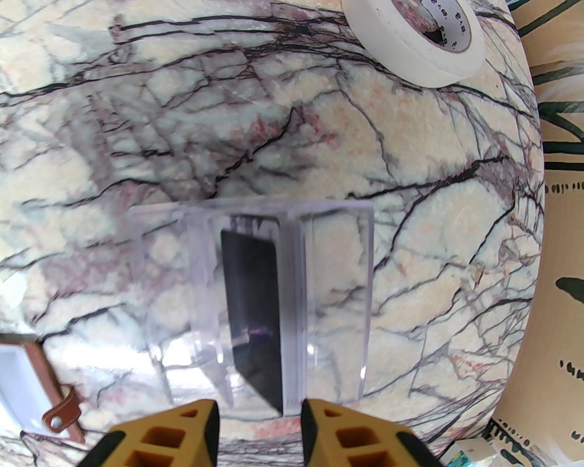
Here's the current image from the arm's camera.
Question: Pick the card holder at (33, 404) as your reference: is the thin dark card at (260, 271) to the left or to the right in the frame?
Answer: Right

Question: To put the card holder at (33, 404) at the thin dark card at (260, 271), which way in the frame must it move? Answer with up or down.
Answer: Up

